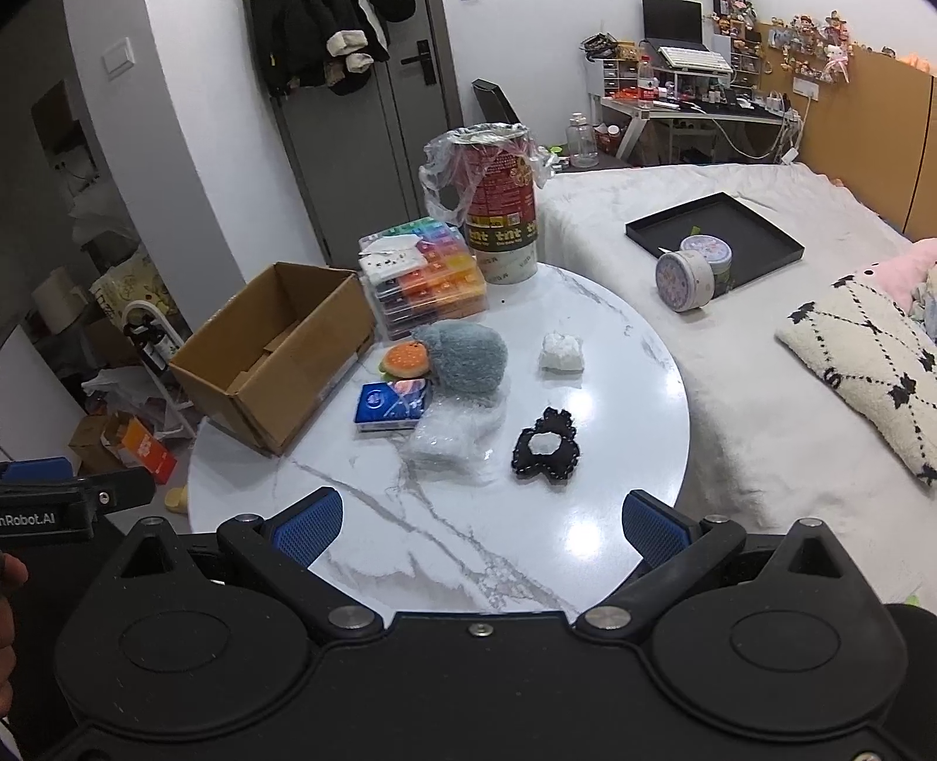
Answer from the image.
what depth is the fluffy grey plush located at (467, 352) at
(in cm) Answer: Approximately 39.3 centimetres.
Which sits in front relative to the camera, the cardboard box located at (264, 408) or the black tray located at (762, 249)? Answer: The cardboard box, by the look of it.
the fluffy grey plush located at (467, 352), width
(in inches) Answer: About 2.9 inches across.
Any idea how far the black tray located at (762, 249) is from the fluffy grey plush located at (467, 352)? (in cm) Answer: My estimate is 106.0 centimetres.
